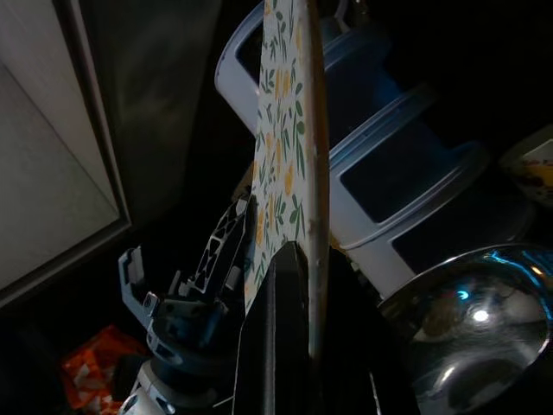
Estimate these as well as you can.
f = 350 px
Checking: how far is the surface at [539, 310] from my camera right now?
=> 21.0 cm
Tell me: the surface at [218, 68] or the surface at [400, 270], which is nearer the camera?
=> the surface at [400, 270]
Which is at less depth: the surface at [248, 20] or the surface at [511, 296]?
=> the surface at [511, 296]
Depth to the surface at [376, 239], please.
=> 43.6 cm
Say the depth of the surface at [426, 204].
=> 40.5 cm
